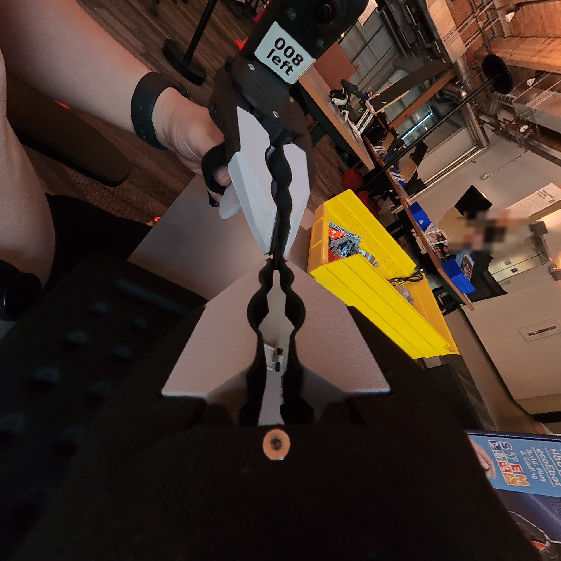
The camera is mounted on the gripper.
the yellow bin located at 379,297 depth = 34.5 cm
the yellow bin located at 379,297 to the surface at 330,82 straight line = 266.6 cm
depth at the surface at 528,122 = 418.0 cm
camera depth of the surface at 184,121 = 20.1 cm
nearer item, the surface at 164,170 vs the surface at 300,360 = the surface at 300,360
